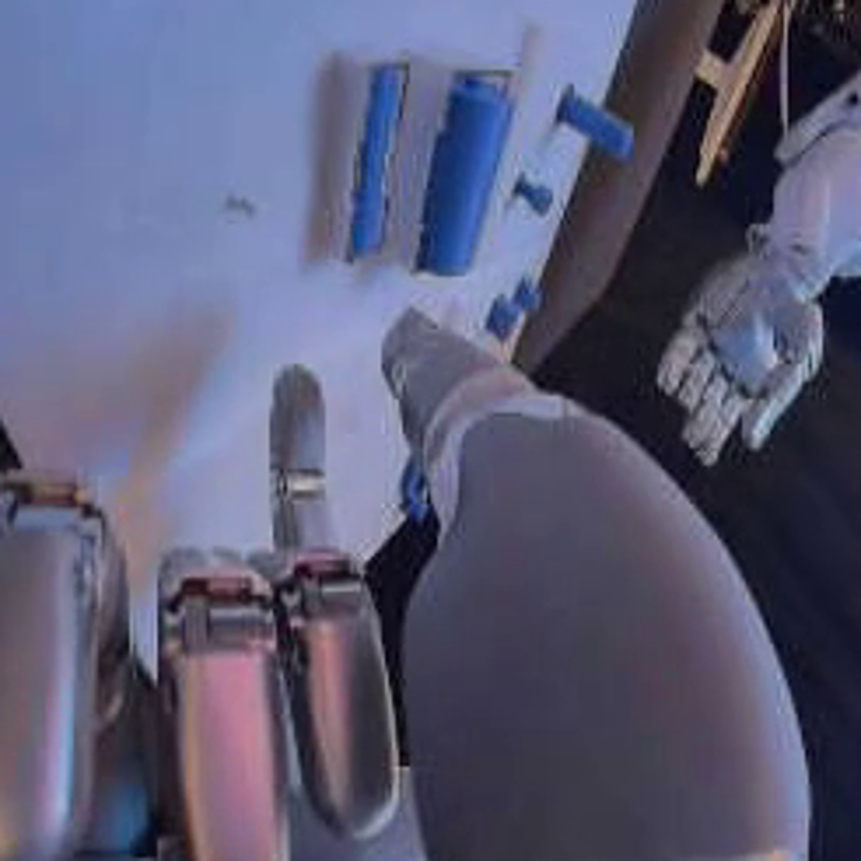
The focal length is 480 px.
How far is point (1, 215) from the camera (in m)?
0.071
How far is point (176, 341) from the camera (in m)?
0.133
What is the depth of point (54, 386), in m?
0.104
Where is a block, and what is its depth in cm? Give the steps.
Position in the image: (467, 173)
Endpoints: (437, 275), (486, 78)
Apparent size = sqrt((486 - 437)^2 + (275 - 78)^2) = 203 px
Actual size ≈ 6.6 cm
Depth = focal length * actual size / apparent size = 480 * 6.6 / 203 = 15.6 cm
